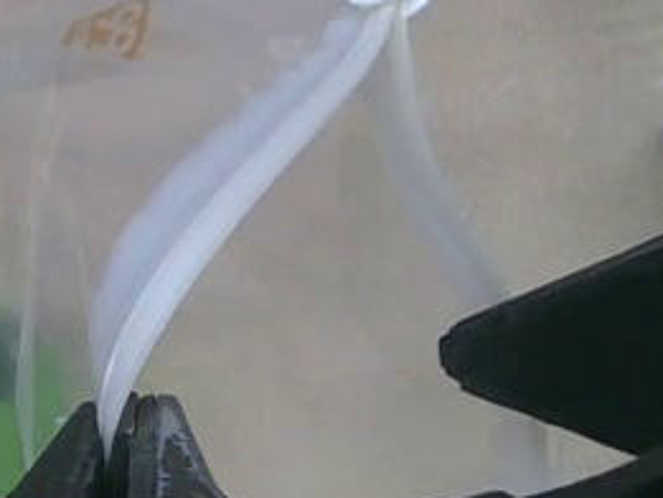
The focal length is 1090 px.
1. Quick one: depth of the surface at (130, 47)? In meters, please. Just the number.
0.352
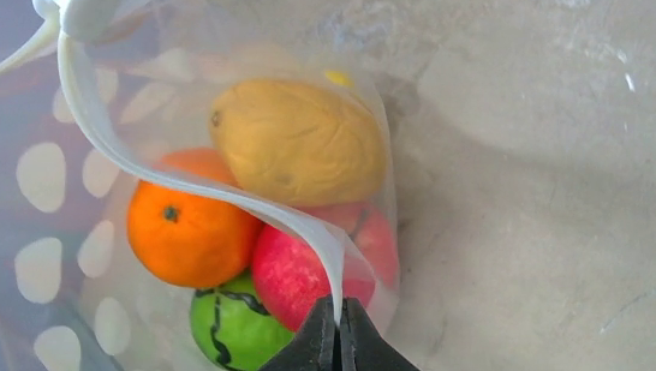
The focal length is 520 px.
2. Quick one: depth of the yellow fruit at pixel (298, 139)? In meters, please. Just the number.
0.226
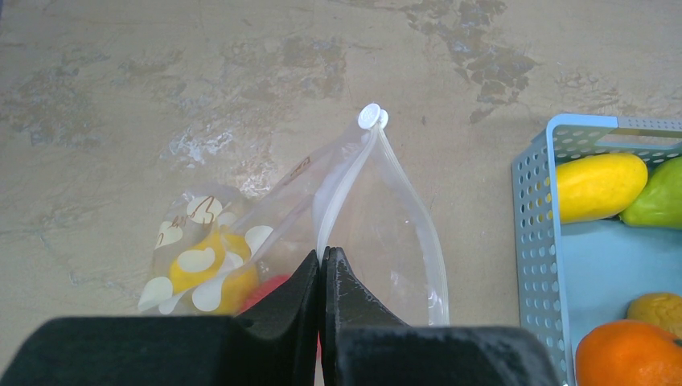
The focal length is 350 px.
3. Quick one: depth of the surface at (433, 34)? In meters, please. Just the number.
0.413
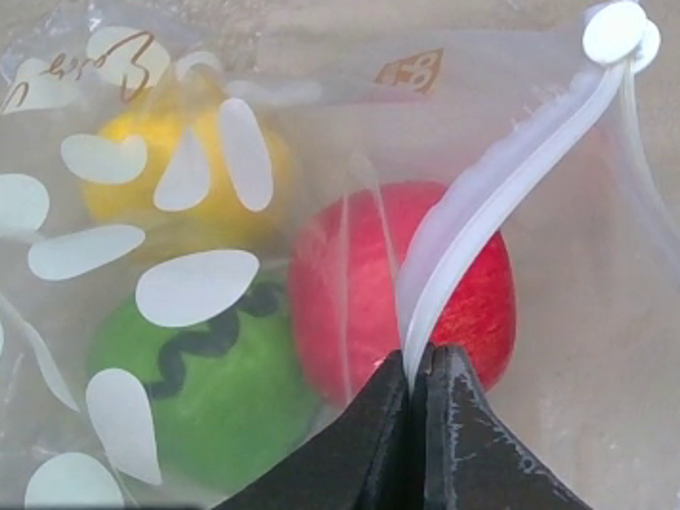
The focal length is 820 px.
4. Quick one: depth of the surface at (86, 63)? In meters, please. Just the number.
0.296
